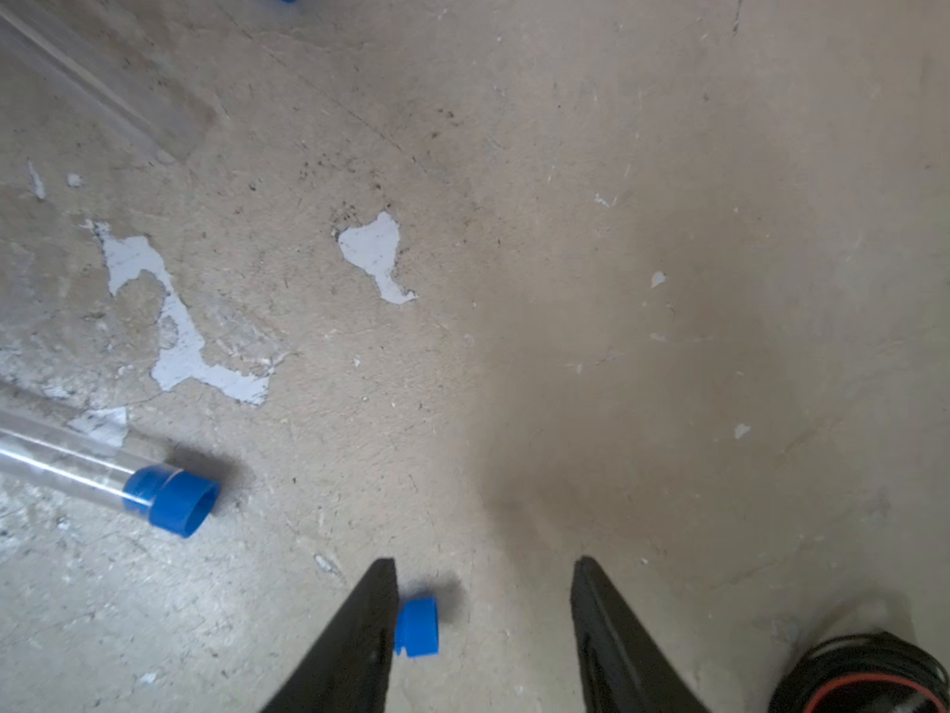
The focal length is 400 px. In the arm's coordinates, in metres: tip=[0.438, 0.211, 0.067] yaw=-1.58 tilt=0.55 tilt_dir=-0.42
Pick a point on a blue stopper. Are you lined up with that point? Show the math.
Blue stopper: pixel (415, 632)
Going straight down, the gripper lands at: (451, 509)
Error right in the image ≈ -0.014 m
Error up in the image ≈ -0.032 m
Image right, in the arm's axes = (cos(yaw), sin(yaw)) = (cos(-1.58), sin(-1.58)) = (-0.009, -1.000)
Image up, in the arm's axes = (-sin(yaw), cos(yaw)) = (1.000, -0.009)
Move = error right * image right + error up * image up = -0.014 * (-0.009, -1.000) + (-0.032) * (1.000, -0.009) = (-0.032, 0.014) m
New position = tip + move = (0.438, 0.211) + (-0.032, 0.014) = (0.406, 0.225) m
Distance to move = sqrt((-0.032)^2 + 0.014^2) = 0.035 m
Lined up (within 0.02 m)? 0.035 >= 0.02, so no
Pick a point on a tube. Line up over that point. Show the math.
Tube: pixel (103, 481)
Going straight down, the gripper lands at: (451, 509)
Error right in the image ≈ -0.107 m
Error up in the image ≈ 0.016 m
Image right, in the arm's axes = (cos(yaw), sin(yaw)) = (cos(-1.58), sin(-1.58)) = (-0.009, -1.000)
Image up, in the arm's axes = (-sin(yaw), cos(yaw)) = (1.000, -0.009)
Move = error right * image right + error up * image up = -0.107 * (-0.009, -1.000) + 0.016 * (1.000, -0.009) = (0.017, 0.107) m
New position = tip + move = (0.438, 0.211) + (0.017, 0.107) = (0.455, 0.318) m
Distance to move = sqrt(0.017^2 + 0.107^2) = 0.108 m
Lined up already (within 0.02 m)? 0.108 >= 0.02, so no
